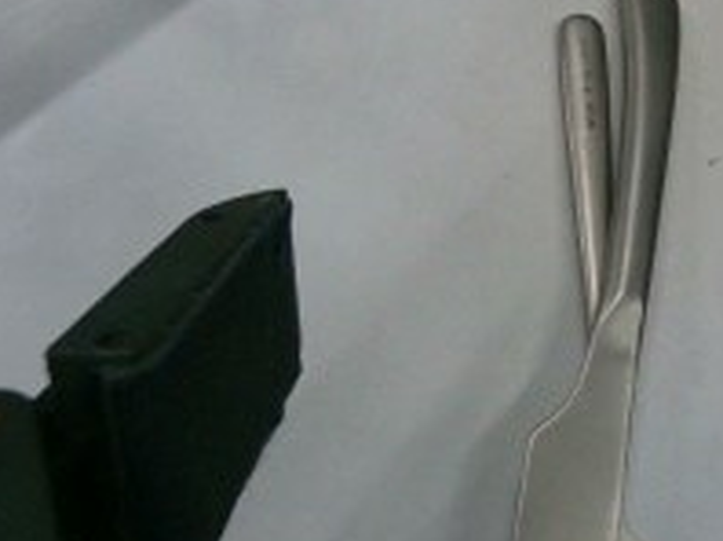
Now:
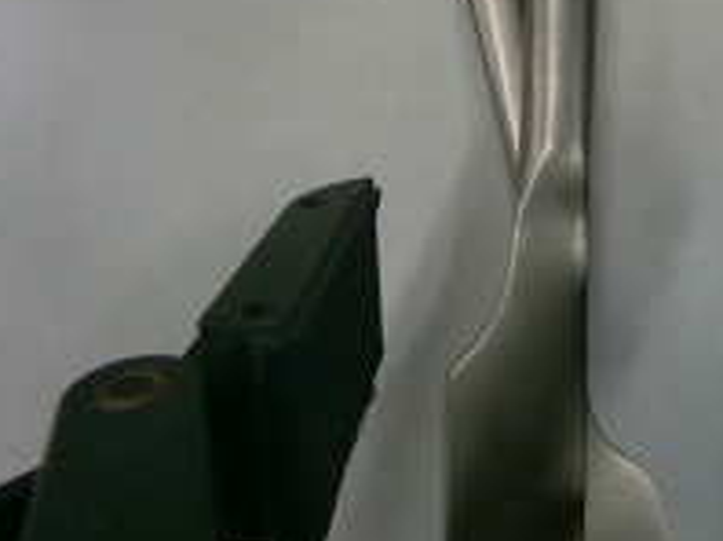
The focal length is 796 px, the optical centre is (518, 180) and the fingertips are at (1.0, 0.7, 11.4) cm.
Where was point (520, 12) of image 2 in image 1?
[607, 211]
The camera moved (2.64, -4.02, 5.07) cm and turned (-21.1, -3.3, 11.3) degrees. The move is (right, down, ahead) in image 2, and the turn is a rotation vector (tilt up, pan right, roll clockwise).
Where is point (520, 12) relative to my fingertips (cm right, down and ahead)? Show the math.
In image 1: (607, 211)
Lens distortion: small
Without the rotation = (607, 211) rotated by (21.1, 3.3, -11.3) degrees = (635, -116)
Parallax in y = -116 - 12 = -128 px
Pixels from centre = -116 - 180 = -296 px
Depth = (focal length * move down - pixels from centre * move ahead) / parallax = (796 * (-4.02) - (-296) * 5.07) / (-128) = (-3199.92 - (-1500.72)) / (-128) = -1699.2 / (-128) = 13.3 cm
Right of the camera = (x - centre x) * depth / focal length = (520 - 518) * 13.3 / 796 = 0.0 cm
Down from the camera = (y - centre y) * depth / focal length = (12 - 180) * 13.3 / 796 = -2.8 cm
From the fingertips = (right, down, depth) - fingertips = (0.0, -2.8, 13.3) - (1.0, 0.7, 11.4) = (-1.0, -3.5, 1.9) cm
Would the fingertips close on that exact spot? no
